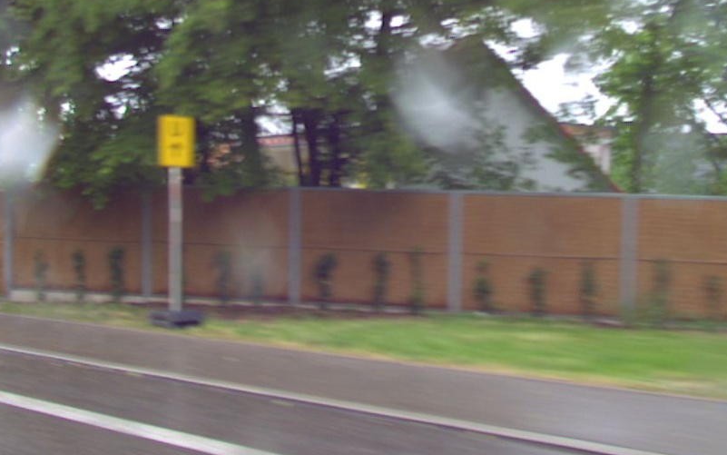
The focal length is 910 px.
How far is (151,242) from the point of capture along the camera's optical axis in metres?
14.6

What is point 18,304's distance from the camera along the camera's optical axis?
48.3 feet

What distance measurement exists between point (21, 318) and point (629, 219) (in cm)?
872

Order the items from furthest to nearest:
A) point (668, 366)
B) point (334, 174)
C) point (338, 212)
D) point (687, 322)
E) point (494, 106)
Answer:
point (494, 106) → point (334, 174) → point (338, 212) → point (687, 322) → point (668, 366)

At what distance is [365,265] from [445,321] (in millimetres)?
2508

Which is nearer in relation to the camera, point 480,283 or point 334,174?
point 480,283

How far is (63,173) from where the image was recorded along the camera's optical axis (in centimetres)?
1405

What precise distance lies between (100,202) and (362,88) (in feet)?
14.8

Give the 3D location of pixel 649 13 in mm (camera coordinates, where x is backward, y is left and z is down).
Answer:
(-13095, -4108, -3000)

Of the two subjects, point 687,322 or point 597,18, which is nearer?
point 597,18

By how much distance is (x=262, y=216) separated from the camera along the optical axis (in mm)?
14171

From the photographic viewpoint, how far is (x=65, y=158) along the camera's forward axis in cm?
1462

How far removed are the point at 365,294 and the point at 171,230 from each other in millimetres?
3320

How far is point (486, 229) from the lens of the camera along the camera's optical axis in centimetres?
1350

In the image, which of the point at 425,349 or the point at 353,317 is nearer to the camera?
the point at 425,349

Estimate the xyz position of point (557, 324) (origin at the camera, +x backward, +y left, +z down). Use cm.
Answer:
(-1194, -253, 124)

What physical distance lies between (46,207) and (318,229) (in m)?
4.66

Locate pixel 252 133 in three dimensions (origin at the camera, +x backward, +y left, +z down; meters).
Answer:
(-15.03, 1.85, -1.52)

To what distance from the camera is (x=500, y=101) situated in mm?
24059

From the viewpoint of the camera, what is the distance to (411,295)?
13793mm

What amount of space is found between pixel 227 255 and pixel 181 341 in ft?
14.1

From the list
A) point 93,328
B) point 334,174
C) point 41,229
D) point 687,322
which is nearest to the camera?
point 93,328

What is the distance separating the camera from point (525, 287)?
44.1ft
